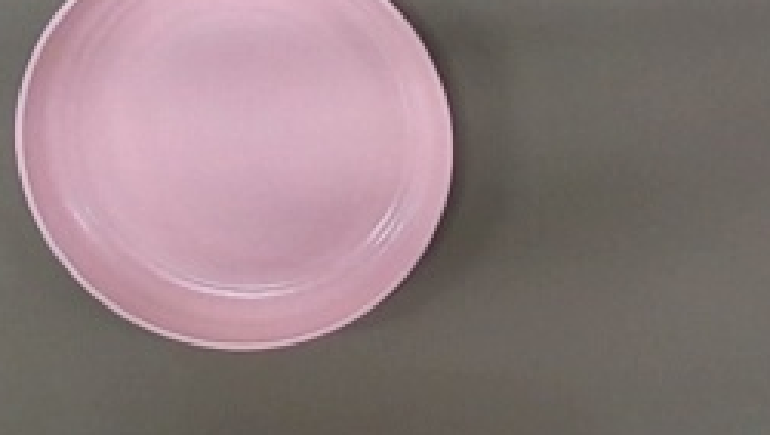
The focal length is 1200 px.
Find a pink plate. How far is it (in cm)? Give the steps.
Location: (235, 121)
Endpoints: (16, 141), (451, 141)
Size in the image = 451 − 16 = 435 px
Real size ≈ 19.6 cm
Depth = focal length × real size ÷ size in the image = 1200 × 19.6 ÷ 435 = 54.1 cm
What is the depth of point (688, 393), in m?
0.603
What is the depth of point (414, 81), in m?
0.545
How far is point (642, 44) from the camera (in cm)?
56.0
